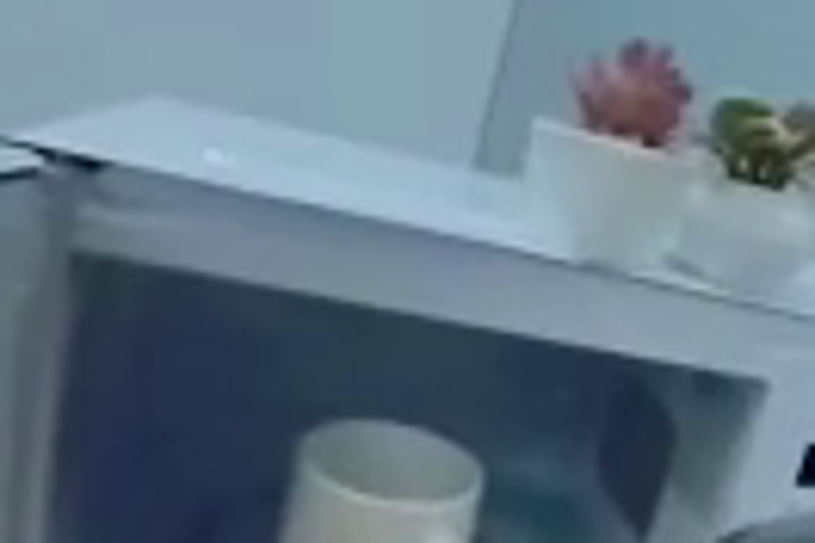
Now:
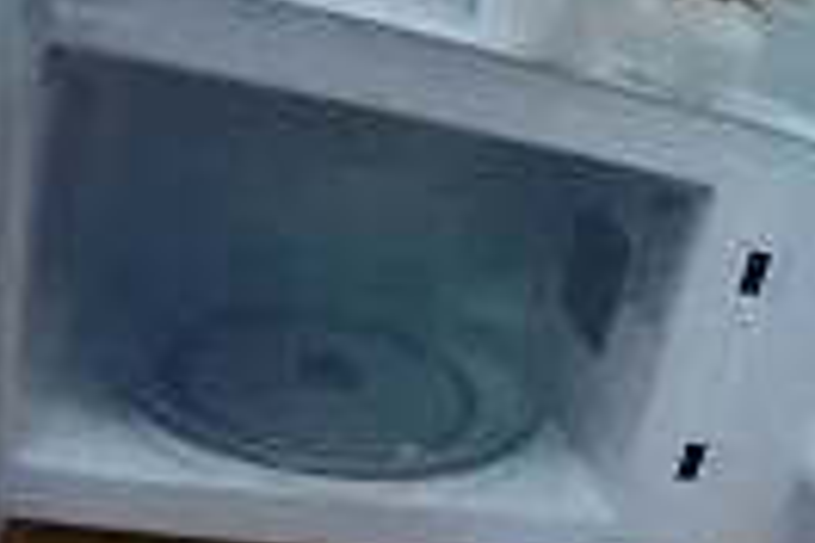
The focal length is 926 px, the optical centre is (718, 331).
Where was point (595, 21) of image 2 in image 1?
[646, 218]
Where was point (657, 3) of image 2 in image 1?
[708, 195]
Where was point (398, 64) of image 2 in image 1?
[439, 270]
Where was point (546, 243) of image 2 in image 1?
[582, 419]
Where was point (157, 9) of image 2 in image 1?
[184, 214]
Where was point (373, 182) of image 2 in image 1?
[402, 350]
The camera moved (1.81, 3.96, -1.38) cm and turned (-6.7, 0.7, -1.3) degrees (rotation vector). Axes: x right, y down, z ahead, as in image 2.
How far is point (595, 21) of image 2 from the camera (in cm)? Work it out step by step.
In image 1: (646, 218)
Lens distortion: too large to triangulate
Depth ≈ 36.1 cm
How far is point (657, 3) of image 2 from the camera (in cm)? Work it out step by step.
In image 1: (708, 195)
Lens distortion: too large to triangulate
Depth ≈ 37.9 cm
